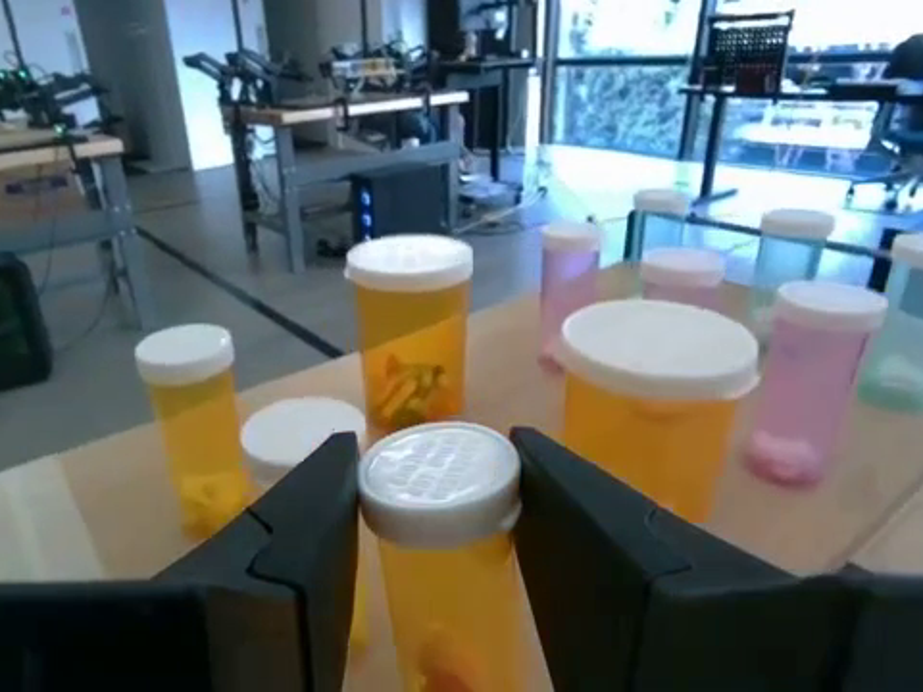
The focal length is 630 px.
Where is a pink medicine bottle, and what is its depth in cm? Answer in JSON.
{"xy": [829, 314], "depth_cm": 17.3}
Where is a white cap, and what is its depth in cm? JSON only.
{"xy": [439, 469], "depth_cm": 9.4}
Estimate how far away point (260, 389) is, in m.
0.272
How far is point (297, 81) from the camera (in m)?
3.321
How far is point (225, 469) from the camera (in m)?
0.185
